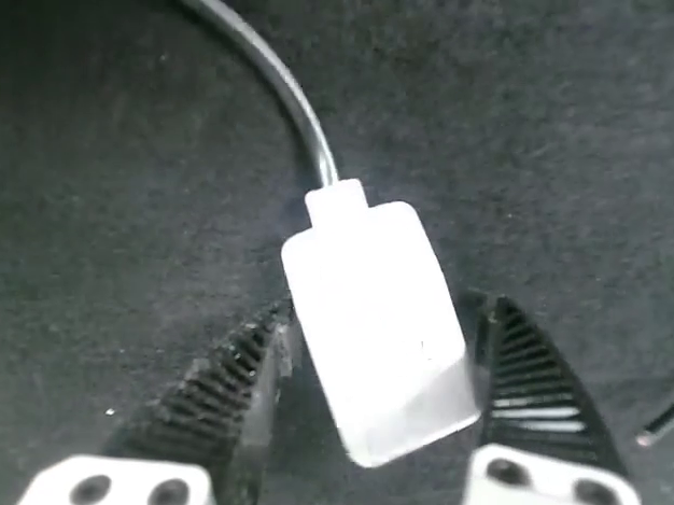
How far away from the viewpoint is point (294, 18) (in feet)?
0.322

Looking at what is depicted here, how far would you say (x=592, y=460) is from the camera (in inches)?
2.98

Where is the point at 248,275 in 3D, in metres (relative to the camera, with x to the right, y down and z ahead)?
(-0.022, 0.006, 0.120)

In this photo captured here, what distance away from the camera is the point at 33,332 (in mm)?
120

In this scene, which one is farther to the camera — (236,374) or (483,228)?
(483,228)

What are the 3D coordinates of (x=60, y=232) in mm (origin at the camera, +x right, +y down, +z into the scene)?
(-63, -5, 111)

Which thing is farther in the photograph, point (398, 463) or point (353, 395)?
point (398, 463)

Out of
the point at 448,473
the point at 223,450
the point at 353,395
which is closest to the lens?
the point at 223,450

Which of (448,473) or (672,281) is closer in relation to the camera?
(672,281)

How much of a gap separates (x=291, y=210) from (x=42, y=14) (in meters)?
0.062

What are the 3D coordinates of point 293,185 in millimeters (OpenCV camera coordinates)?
(-10, -15, 112)

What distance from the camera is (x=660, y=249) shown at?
13.1cm

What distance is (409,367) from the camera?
0.105 meters

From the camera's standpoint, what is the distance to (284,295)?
0.406 ft

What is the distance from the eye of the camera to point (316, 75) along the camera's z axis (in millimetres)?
103

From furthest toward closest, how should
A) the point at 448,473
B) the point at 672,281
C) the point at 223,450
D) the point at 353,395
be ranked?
the point at 448,473 > the point at 672,281 > the point at 353,395 > the point at 223,450

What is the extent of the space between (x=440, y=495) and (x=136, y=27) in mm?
157

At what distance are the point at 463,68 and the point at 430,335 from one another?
0.190 ft

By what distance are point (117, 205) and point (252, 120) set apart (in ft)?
0.118

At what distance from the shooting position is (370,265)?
0.105 metres

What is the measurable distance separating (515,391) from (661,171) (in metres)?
0.073

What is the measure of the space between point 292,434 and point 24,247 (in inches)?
3.37

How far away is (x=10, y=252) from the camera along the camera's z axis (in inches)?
4.38
